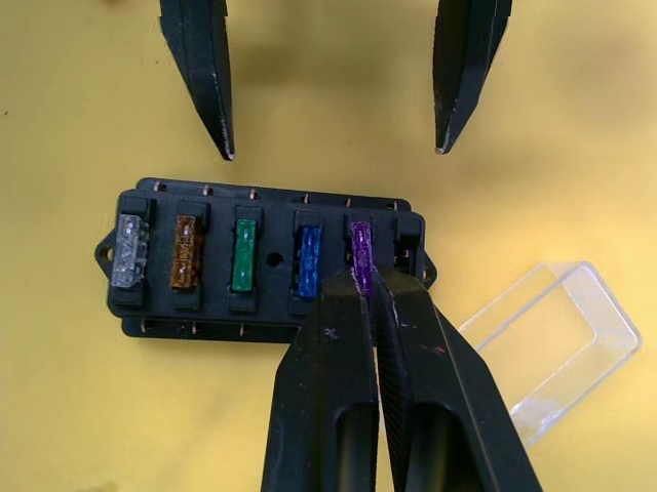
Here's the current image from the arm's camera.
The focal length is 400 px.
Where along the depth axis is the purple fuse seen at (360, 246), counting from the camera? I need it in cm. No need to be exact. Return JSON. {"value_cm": 11}
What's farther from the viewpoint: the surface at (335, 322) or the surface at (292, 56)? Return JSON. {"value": "surface at (292, 56)"}
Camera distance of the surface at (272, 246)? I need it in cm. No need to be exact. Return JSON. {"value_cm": 11}
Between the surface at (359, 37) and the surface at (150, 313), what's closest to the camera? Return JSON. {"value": "surface at (150, 313)"}
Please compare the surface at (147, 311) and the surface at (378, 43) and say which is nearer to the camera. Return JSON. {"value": "surface at (147, 311)"}
